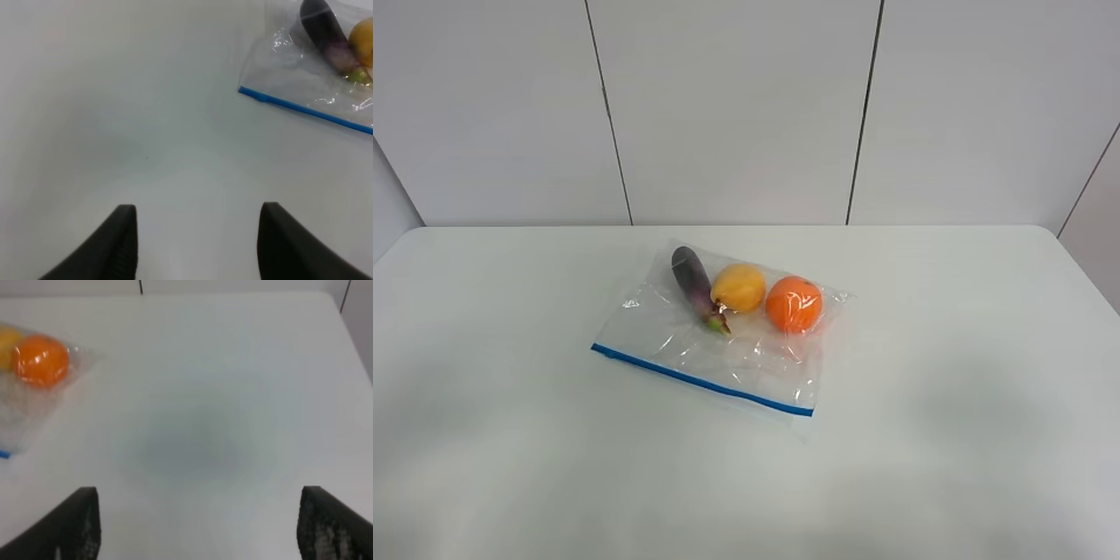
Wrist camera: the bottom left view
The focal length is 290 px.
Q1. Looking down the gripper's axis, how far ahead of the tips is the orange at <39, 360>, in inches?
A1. about 14.7in

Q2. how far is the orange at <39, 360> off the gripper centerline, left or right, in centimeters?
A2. left by 23.0cm

